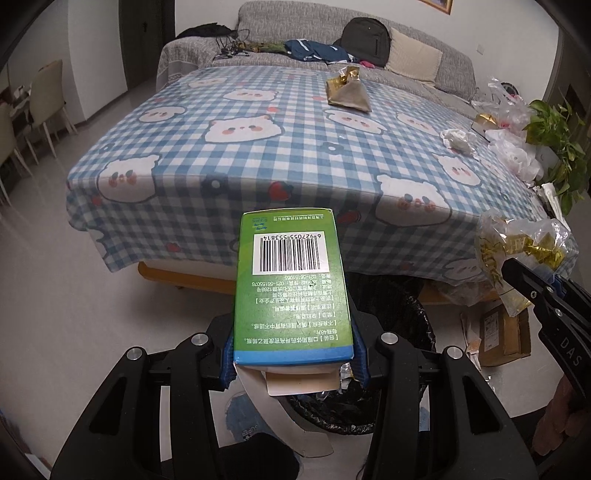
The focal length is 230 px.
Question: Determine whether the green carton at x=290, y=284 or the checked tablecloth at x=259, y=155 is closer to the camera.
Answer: The green carton, it seems.

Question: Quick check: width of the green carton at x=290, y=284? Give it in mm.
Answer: I'd estimate 46 mm.

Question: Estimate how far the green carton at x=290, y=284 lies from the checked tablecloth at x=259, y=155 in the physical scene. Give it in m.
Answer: Looks like 0.183 m.

